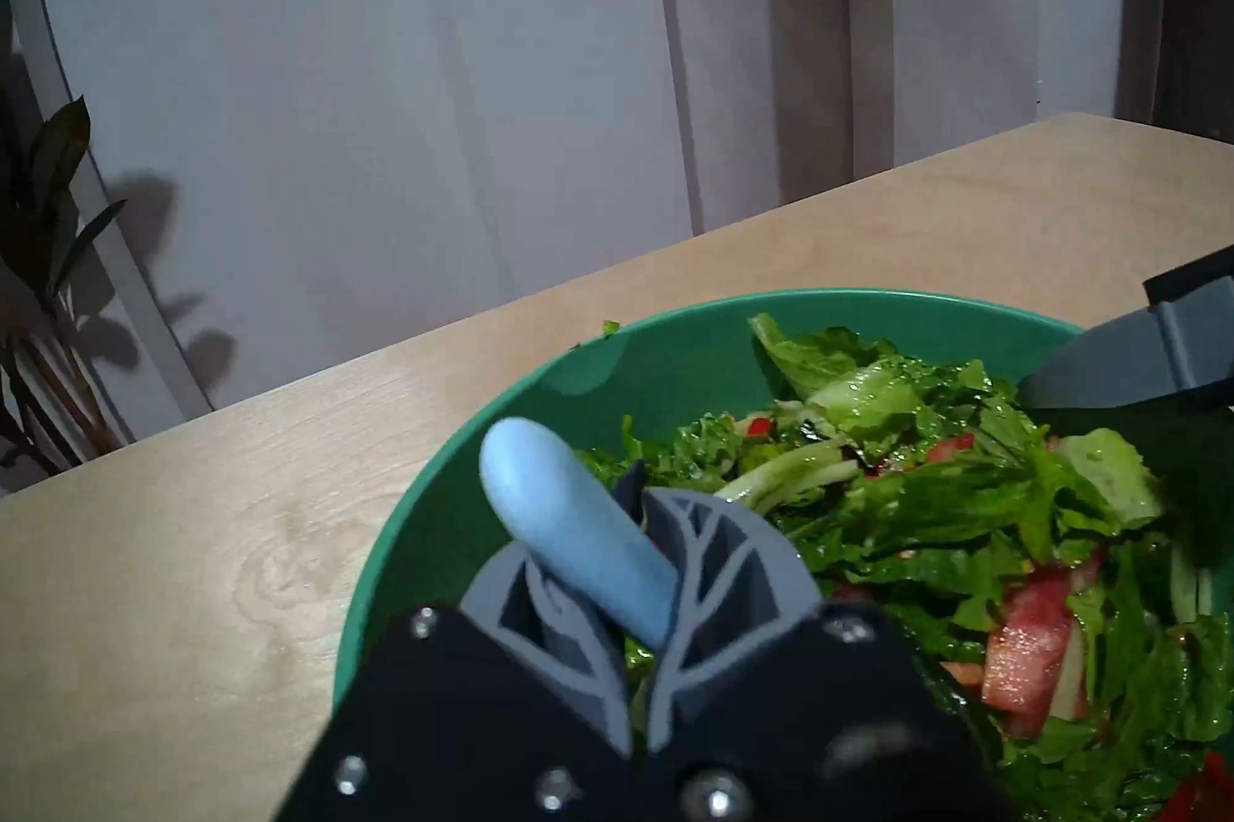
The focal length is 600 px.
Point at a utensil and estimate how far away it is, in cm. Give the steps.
Pixel: (584, 523)
Endpoints: (541, 565), (615, 499)
Apparent span = sqrt((615 - 541)^2 + (565 - 499)^2) = 99 px
Actual span ≈ 1.6 cm
Distance from the camera = focal length * actual span / apparent span = 600 * 1.6 / 99 = 9.7 cm
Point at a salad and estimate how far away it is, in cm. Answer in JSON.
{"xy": [1012, 544], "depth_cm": 13.8}
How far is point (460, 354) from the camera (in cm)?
39.6
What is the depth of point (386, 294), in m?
1.489
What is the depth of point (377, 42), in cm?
127.5
